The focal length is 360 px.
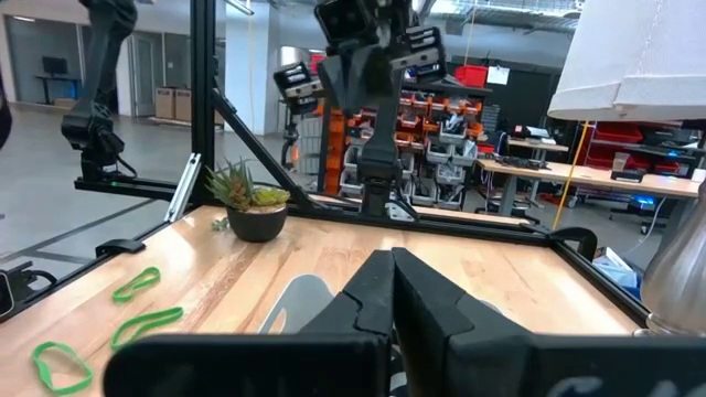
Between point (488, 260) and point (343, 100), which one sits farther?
point (488, 260)

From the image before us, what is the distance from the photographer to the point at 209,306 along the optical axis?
409mm

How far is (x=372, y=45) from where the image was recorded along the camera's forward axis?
34.3cm

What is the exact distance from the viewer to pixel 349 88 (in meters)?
0.35

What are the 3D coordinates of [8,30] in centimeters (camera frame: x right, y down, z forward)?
(-434.4, -212.8, 445.3)

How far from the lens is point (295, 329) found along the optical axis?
0.33m

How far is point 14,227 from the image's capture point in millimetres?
2379

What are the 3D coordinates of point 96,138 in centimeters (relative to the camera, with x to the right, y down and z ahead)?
(-52.5, -12.5, 71.8)

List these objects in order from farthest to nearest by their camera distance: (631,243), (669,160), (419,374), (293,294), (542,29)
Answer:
(542,29) > (669,160) > (631,243) > (293,294) > (419,374)

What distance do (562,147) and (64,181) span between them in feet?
15.75

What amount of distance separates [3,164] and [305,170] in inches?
128.86

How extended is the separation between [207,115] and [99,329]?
44.6 centimetres

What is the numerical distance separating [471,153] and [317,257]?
6.013 ft

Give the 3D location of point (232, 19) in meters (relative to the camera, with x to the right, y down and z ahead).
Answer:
(-1.599, -2.360, 4.623)

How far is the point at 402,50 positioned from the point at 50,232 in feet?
9.67

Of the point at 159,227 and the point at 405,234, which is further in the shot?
the point at 405,234

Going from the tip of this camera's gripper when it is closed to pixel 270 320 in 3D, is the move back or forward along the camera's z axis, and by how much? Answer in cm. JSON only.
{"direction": "forward", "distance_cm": 18.1}

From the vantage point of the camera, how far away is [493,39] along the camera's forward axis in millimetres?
4381

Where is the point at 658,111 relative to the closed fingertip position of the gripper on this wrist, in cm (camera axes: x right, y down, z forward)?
(15.9, -6.8, 8.8)

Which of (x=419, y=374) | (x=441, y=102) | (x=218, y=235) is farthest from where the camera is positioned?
(x=441, y=102)

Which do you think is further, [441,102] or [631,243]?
[631,243]

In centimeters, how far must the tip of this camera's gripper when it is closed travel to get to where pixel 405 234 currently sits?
59.8

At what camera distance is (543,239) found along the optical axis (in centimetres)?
70.8

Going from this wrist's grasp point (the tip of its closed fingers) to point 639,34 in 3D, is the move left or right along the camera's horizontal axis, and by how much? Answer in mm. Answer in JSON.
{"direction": "right", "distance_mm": 149}

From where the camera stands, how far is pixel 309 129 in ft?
8.95

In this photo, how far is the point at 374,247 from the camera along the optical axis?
61.9 cm

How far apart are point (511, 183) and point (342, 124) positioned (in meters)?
1.25
